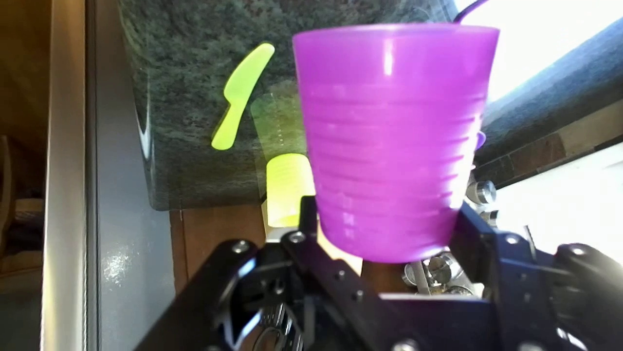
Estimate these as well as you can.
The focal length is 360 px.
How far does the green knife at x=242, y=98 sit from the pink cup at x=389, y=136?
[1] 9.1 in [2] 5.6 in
[1] 9.1 in

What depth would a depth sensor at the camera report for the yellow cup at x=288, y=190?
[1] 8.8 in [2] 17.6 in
[2] 17.6 in

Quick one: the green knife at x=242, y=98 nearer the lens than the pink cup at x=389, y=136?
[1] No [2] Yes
[1] No

